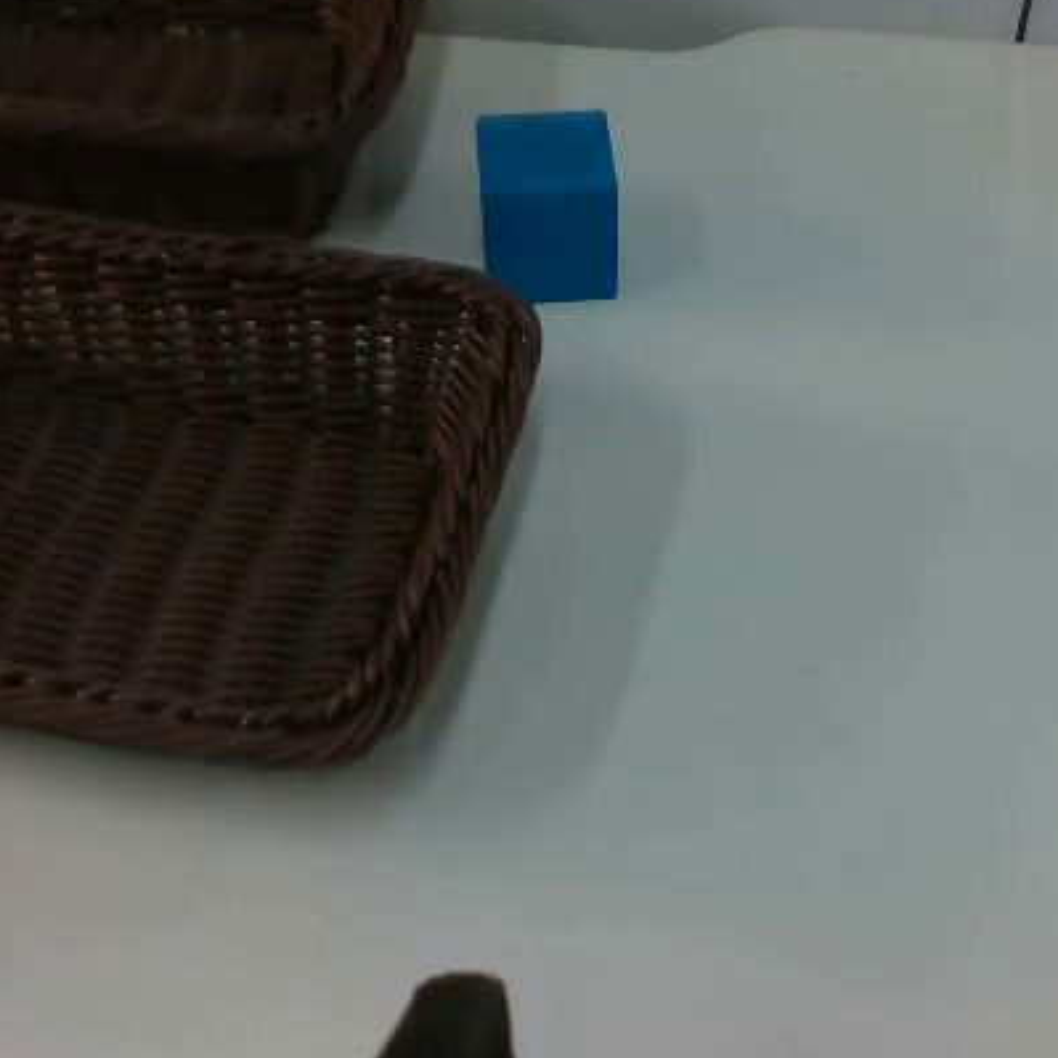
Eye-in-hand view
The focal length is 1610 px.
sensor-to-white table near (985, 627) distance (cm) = 50.2
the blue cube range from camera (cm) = 57.1
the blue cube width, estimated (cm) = 4.9
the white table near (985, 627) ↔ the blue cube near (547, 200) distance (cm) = 21.5
